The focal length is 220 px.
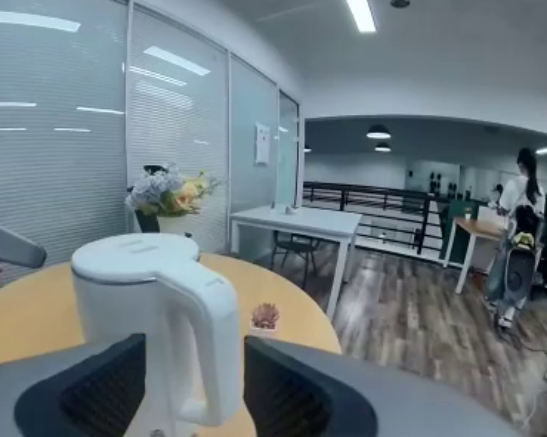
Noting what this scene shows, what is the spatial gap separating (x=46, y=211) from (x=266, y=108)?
2.508m

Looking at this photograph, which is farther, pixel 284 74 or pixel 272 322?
pixel 284 74

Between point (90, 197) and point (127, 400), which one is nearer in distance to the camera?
point (127, 400)

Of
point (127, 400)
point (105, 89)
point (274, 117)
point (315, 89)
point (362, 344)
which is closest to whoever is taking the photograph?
point (127, 400)

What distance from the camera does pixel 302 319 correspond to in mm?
545

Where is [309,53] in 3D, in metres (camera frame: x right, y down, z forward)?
(0.732, -2.599, 3.283)

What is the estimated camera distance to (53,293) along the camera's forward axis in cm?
43.3

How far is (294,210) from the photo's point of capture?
2.112 metres

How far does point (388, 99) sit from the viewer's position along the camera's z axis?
305.2 centimetres

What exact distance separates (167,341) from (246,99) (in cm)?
247.5

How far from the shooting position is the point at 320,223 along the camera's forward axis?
174.9 cm

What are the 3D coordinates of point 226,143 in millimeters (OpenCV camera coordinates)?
(-409, -708, 2026)

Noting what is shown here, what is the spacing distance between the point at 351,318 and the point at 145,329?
6.386 feet

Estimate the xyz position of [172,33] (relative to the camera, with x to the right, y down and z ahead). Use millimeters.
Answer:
(-647, -1436, 1299)

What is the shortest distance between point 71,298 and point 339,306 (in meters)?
1.985

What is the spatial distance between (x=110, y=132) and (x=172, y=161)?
1.677 ft

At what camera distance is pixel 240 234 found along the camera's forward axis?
215.8 centimetres

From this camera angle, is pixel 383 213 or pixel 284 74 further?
pixel 383 213

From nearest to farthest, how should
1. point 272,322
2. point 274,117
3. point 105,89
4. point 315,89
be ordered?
point 272,322 < point 105,89 < point 274,117 < point 315,89

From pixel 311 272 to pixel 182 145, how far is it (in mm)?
1939

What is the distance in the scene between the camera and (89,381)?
0.047m

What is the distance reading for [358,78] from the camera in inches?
123.55

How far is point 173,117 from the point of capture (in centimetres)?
143.7
